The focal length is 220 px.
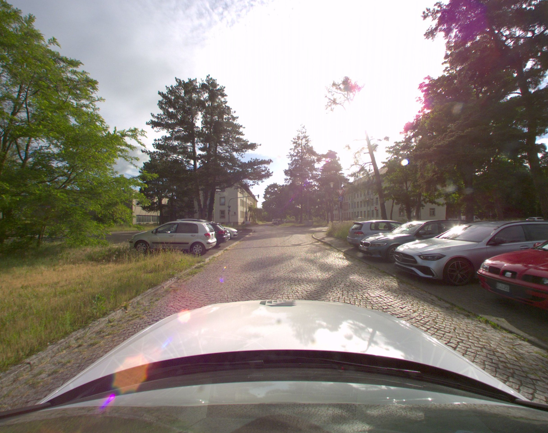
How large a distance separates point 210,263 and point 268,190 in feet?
205

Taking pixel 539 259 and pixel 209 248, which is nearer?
pixel 539 259

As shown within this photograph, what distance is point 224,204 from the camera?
61.9 m

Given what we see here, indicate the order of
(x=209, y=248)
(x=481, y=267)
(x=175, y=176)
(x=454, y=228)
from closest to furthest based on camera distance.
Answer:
(x=481, y=267)
(x=454, y=228)
(x=209, y=248)
(x=175, y=176)

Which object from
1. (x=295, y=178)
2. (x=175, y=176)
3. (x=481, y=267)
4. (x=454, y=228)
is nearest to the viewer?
(x=481, y=267)

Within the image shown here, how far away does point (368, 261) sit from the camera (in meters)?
8.17

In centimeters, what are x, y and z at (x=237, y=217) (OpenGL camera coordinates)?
(-995, -21, -5884)

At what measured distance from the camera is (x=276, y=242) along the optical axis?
14.8 metres

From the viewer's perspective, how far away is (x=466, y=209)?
2242 cm

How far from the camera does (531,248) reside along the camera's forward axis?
14.4 feet

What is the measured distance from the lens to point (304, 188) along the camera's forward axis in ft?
170

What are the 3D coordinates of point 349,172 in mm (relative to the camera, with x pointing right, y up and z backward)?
(10345, 6028, -29990)

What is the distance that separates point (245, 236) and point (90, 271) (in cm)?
1598

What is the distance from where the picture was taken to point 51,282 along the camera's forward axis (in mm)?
5483

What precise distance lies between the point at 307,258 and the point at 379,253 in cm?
258

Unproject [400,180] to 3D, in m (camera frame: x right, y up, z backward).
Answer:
(18.75, 5.30, -32.40)

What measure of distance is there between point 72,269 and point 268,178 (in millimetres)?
28714

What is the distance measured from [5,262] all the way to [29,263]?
2.45ft

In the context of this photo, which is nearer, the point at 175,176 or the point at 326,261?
the point at 326,261

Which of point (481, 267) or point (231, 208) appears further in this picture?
point (231, 208)

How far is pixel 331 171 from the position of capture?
47383mm

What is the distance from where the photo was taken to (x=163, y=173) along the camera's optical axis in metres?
23.9

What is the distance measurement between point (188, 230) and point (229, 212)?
132 ft
